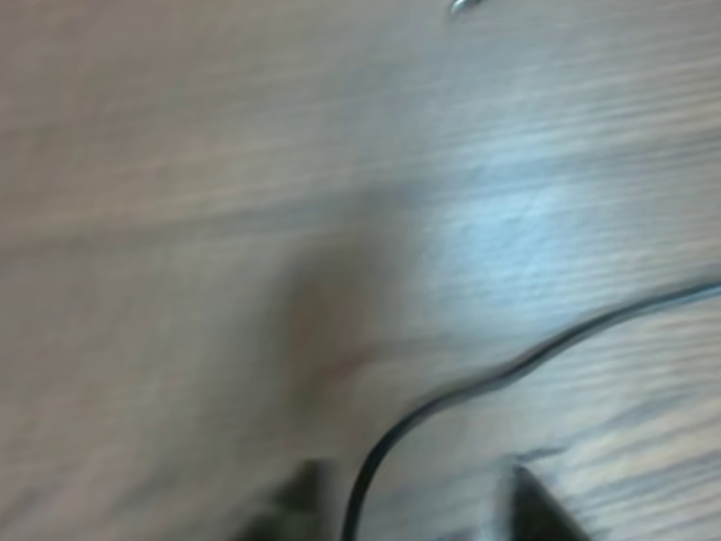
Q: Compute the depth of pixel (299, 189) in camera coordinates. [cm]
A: About 22.0 cm
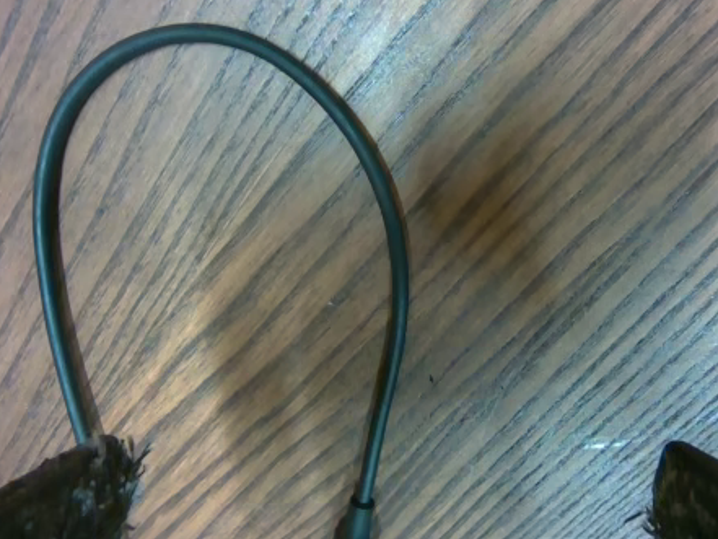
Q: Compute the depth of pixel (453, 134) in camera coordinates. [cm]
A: About 11.5 cm
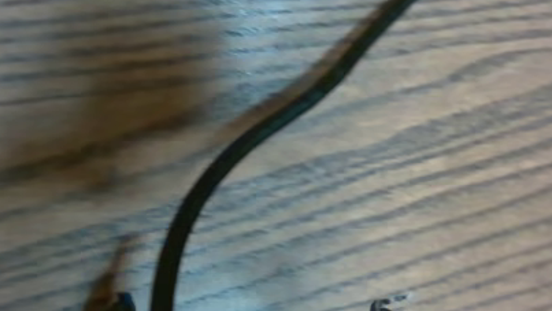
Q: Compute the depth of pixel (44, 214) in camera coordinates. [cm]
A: About 11.5 cm
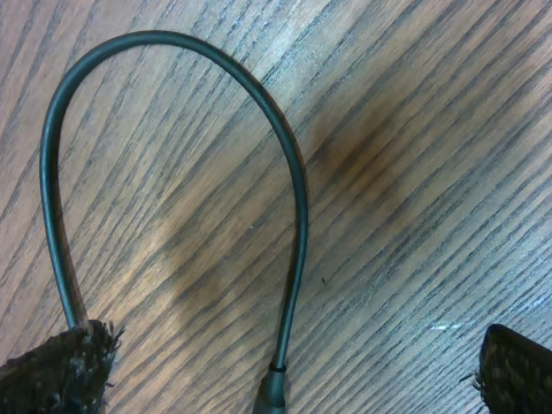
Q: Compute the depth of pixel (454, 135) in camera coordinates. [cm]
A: About 11.0 cm
